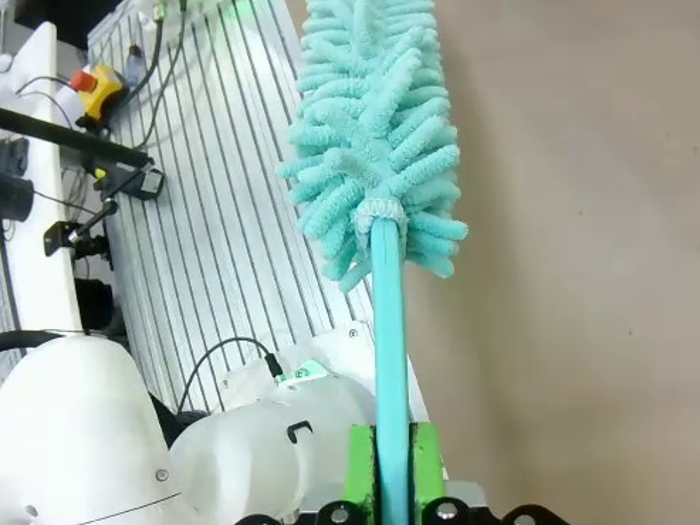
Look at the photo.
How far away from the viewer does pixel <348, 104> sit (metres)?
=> 0.168 metres
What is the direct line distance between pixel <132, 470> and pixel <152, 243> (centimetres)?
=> 59.0 centimetres
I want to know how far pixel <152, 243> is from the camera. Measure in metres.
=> 0.801 metres
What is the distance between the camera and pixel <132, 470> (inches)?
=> 10.4 inches
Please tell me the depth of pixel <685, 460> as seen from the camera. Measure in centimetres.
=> 30.7 centimetres
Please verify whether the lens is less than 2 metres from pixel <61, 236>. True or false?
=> true
